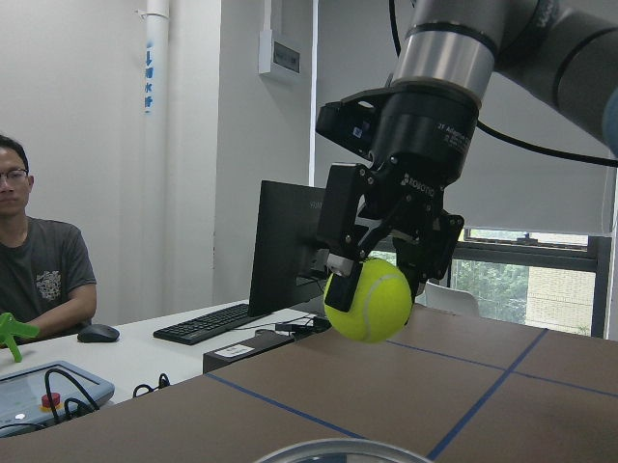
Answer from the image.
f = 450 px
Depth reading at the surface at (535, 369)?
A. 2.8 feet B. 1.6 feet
A.
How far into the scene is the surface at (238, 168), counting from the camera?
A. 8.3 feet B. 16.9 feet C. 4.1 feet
A.
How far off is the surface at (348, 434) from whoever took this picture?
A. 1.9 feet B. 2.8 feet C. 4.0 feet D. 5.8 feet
A.
